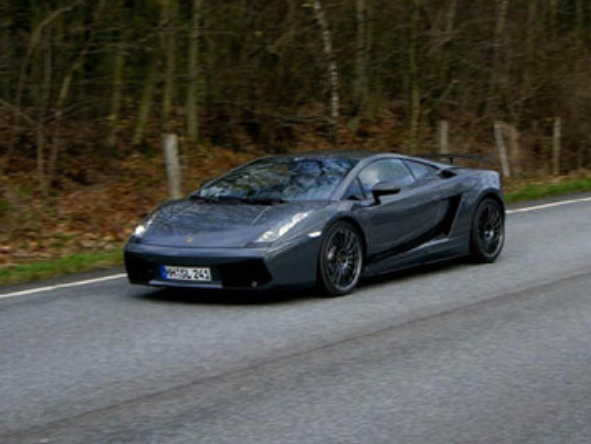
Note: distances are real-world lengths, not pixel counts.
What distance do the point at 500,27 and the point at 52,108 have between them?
32.1 feet

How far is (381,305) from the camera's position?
32.2ft

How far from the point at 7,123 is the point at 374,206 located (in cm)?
1311

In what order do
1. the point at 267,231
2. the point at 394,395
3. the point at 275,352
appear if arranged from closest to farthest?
the point at 394,395, the point at 275,352, the point at 267,231

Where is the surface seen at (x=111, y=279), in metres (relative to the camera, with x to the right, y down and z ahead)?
(-1.86, 0.58, 11.69)

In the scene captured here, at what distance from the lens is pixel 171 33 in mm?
19645

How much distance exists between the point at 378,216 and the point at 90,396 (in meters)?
4.64

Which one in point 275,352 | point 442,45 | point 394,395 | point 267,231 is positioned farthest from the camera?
point 442,45

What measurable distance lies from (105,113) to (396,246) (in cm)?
1317

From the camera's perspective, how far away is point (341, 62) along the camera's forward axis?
2511cm

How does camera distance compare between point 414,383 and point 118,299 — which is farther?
point 118,299

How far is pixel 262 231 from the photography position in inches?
382

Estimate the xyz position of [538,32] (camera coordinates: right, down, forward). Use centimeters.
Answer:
(583, -455, 2700)

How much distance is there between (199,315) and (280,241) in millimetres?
931

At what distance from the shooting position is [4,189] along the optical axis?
18074 millimetres

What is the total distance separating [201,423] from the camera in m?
6.10

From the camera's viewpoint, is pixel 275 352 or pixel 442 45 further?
pixel 442 45

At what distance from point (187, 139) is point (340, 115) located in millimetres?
4636

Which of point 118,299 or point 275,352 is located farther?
point 118,299

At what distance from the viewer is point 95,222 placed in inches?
694

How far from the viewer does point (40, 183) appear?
1954 centimetres

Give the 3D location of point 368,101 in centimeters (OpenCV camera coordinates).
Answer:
(174, -286, 2711)

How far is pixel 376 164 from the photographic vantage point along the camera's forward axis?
1122cm
